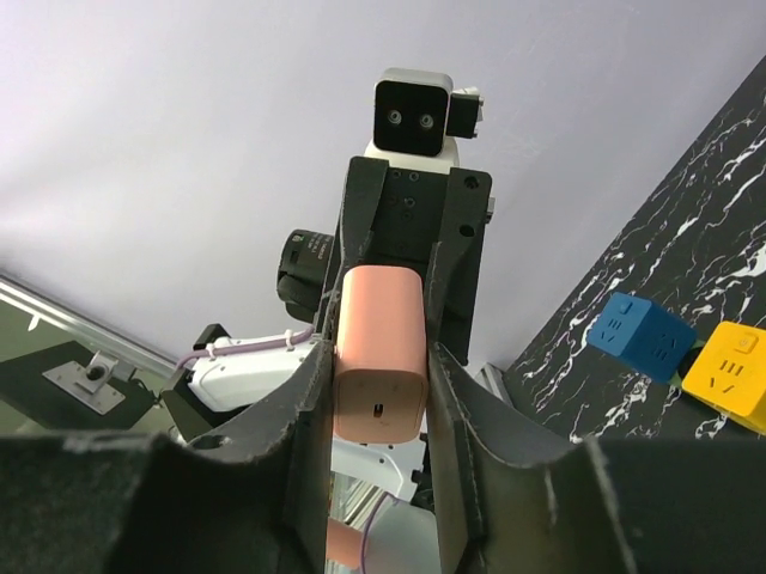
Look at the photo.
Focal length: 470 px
Shifting the gripper to the camera's right: is that moving closer to the yellow square socket block at pixel 727,376?
Yes.
If this photo were rotated a quarter turn clockwise, which part would the yellow square socket block at pixel 727,376 end up in, top or bottom?
Bottom.
